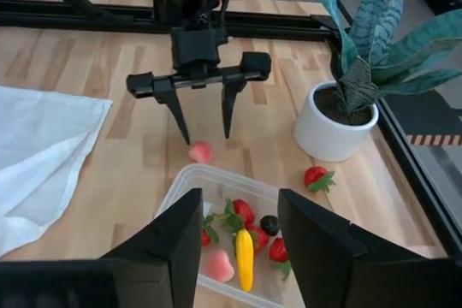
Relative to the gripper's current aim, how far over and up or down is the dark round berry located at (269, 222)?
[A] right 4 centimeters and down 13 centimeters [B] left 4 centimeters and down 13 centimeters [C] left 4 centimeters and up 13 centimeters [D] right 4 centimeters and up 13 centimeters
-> A
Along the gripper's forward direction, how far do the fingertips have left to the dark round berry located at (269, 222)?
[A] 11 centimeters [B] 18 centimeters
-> B
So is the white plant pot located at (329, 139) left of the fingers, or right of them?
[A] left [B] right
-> B
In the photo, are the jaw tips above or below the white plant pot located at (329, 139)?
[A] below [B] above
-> A
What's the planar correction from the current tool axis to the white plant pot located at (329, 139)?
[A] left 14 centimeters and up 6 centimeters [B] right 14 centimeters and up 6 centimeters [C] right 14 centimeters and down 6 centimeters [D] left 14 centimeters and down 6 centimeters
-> C
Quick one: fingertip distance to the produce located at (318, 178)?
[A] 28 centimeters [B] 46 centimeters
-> A
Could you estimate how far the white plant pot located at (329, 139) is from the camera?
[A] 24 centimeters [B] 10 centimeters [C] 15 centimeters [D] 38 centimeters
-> D
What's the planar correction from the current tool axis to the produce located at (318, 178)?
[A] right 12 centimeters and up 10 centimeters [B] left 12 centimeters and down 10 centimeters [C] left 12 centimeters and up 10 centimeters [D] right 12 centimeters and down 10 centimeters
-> D
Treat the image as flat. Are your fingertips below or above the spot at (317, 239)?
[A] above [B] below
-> A
